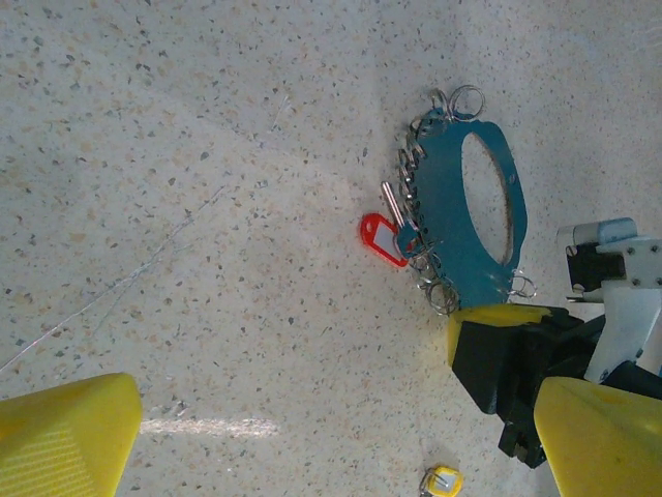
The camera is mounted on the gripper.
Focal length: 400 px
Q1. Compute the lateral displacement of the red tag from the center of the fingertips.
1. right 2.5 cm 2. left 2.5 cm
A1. 1

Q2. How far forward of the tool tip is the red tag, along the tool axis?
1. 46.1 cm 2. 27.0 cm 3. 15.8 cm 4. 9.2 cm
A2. 3

